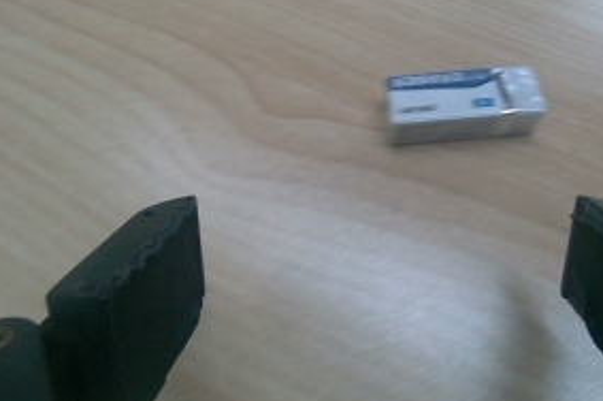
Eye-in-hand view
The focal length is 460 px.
the small white eraser located at x=465, y=103 grasp width	2 centimetres
depth of the small white eraser located at x=465, y=103	13 centimetres
true length of the small white eraser located at x=465, y=103	4 centimetres
